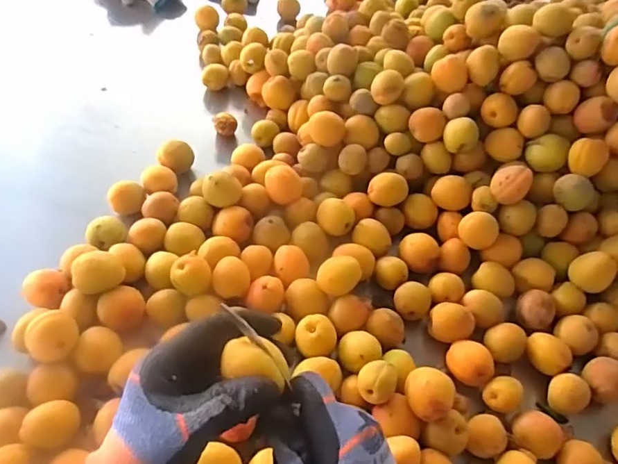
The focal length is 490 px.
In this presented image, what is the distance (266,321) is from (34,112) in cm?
56.2

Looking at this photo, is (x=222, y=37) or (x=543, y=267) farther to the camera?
(x=222, y=37)

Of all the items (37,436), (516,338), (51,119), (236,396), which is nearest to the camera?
(236,396)

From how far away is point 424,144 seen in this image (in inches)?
24.07

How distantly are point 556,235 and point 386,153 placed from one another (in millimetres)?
225

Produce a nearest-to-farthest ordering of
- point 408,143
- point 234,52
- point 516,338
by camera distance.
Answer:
point 516,338 → point 408,143 → point 234,52

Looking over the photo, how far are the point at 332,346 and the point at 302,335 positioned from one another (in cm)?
3.3

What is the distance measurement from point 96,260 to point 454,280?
0.375 meters

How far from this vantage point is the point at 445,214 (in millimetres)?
595

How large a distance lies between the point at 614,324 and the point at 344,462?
0.407m

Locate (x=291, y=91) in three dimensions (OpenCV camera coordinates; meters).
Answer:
(-0.025, -0.203, 0.706)

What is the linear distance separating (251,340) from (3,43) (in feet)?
2.581

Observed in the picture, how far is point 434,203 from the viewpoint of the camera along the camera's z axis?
1.963 feet

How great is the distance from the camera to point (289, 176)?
58.2 cm

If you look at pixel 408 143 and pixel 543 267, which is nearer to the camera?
pixel 543 267

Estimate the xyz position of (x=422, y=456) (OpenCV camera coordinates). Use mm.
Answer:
(98, 193, 421)

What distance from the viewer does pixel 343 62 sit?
25.74 inches

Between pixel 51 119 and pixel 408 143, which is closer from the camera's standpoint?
pixel 408 143

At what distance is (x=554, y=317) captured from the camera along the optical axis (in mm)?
535

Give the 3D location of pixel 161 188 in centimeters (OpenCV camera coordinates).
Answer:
(-18.2, -5.4, 60.3)

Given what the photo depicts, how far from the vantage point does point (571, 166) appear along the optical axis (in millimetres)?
559

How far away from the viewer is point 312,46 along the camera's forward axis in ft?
2.314

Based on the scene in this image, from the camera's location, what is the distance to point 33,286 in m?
0.487
